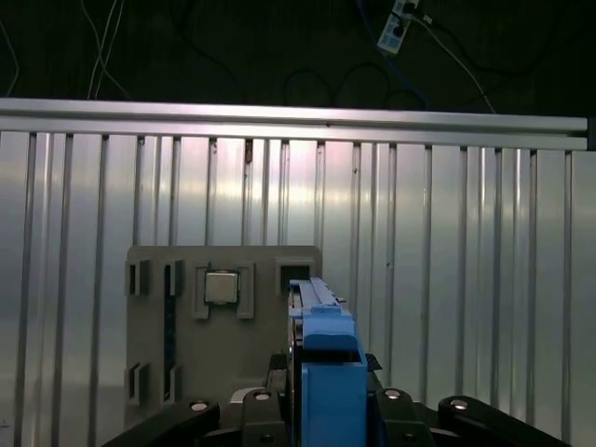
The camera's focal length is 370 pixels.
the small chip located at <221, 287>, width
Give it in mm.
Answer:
34 mm.
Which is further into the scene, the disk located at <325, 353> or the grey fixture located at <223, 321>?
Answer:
The grey fixture.
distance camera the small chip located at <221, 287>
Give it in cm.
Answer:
38.2 cm.
